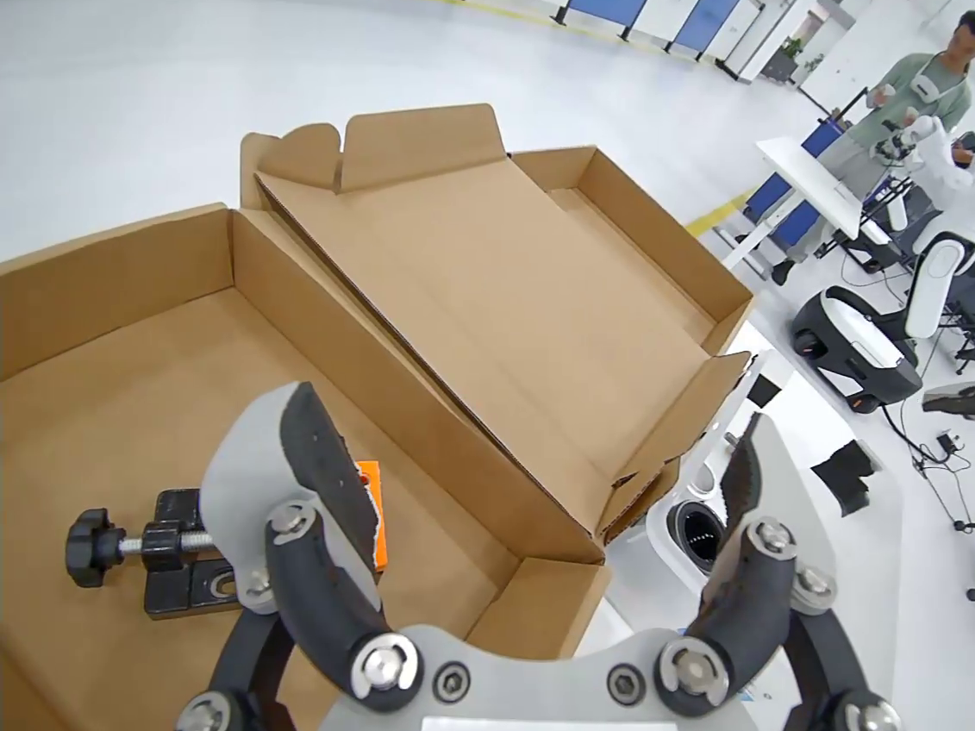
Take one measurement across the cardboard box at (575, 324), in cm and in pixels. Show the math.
True size ≈ 34.7 cm
Endpoints: (358, 116), (695, 440)
Apparent size = √((695 − 358)² + (440 − 116)²) = 467 px
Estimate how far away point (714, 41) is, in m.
5.305
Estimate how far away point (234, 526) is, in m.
0.078
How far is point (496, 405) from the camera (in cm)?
26.2
